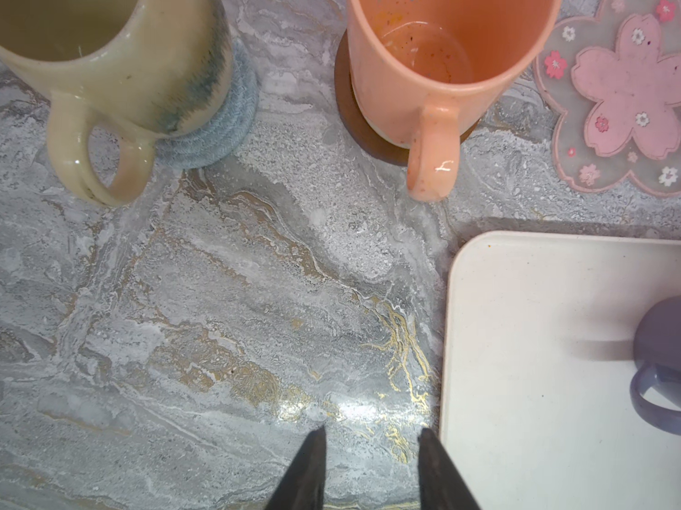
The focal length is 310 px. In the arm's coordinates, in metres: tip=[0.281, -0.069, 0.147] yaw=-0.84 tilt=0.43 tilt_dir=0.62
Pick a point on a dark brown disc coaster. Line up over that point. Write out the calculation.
Dark brown disc coaster: at (377, 147)
Where the gripper would land: (359, 333)
Offset right in the image ≈ 0.012 m
Offset up in the image ≈ 0.126 m
Image right, in the arm's axes = (cos(yaw), sin(yaw)) = (cos(-0.84), sin(-0.84)) = (0.667, -0.745)
Image up, in the arm's axes = (-sin(yaw), cos(yaw)) = (0.745, 0.667)
Move = offset right × image right + offset up × image up = 0.012 × (0.667, -0.745) + 0.126 × (0.745, 0.667) = (0.102, 0.075) m
Goal = tip + move = (0.281, -0.069) + (0.102, 0.075) = (0.383, 0.006) m
Distance to move = √(0.102² + 0.075²) = 0.127 m
Already lined up (within 0.02 m)? 0.127 ≥ 0.02, so no
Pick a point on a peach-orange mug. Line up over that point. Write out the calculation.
Peach-orange mug: at (438, 55)
Where the gripper would land: (359, 333)
Offset right in the image ≈ 0.053 m
Offset up in the image ≈ 0.182 m
Image right, in the arm's axes = (cos(yaw), sin(yaw)) = (cos(-0.84), sin(-0.84)) = (0.667, -0.745)
Image up, in the arm's axes = (-sin(yaw), cos(yaw)) = (0.745, 0.667)
Move = offset right × image right + offset up × image up = 0.053 × (0.667, -0.745) + 0.182 × (0.745, 0.667) = (0.171, 0.082) m
Goal = tip + move = (0.281, -0.069) + (0.171, 0.082) = (0.452, 0.013) m
Distance to move = √(0.171² + 0.082²) = 0.190 m
Already lined up (within 0.02 m)? 0.190 ≥ 0.02, so no
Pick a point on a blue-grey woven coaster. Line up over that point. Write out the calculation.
Blue-grey woven coaster: at (197, 149)
Where the gripper would land: (359, 333)
Offset right in the image ≈ -0.113 m
Offset up in the image ≈ 0.124 m
Image right, in the arm's axes = (cos(yaw), sin(yaw)) = (cos(-0.84), sin(-0.84)) = (0.667, -0.745)
Image up, in the arm's axes = (-sin(yaw), cos(yaw)) = (0.745, 0.667)
Move = offset right × image right + offset up × image up = -0.113 × (0.667, -0.745) + 0.124 × (0.745, 0.667) = (0.017, 0.167) m
Goal = tip + move = (0.281, -0.069) + (0.017, 0.167) = (0.298, 0.098) m
Distance to move = √(0.017² + 0.167²) = 0.168 m
Already lined up (within 0.02 m)? 0.168 ≥ 0.02, so no
